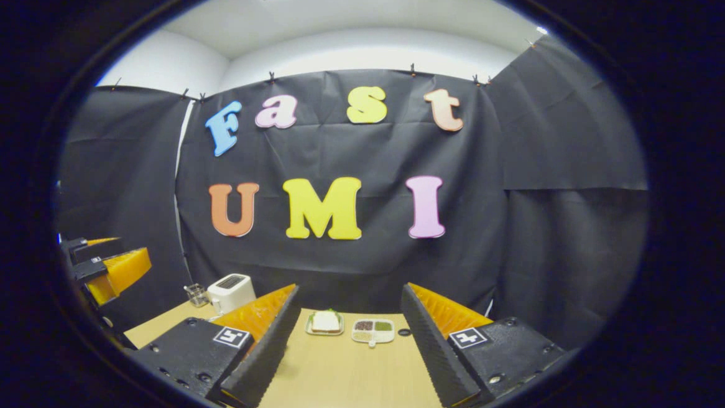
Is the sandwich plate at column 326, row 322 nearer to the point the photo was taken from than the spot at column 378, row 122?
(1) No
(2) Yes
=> (2)
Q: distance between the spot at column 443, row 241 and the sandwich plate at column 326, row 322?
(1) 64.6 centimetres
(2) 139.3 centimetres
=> (1)
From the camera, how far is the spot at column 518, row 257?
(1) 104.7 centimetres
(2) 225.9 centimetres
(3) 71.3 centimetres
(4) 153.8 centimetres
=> (3)
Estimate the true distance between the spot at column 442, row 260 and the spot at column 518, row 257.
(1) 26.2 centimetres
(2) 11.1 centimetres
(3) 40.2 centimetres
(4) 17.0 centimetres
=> (3)
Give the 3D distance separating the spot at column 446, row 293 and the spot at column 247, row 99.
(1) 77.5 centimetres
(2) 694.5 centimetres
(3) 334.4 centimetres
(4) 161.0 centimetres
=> (4)
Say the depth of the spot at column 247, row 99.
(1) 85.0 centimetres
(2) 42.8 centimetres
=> (1)
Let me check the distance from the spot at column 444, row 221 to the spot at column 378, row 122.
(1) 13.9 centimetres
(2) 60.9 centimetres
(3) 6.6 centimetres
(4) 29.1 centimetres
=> (2)
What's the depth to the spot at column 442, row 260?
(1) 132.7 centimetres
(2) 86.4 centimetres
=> (2)
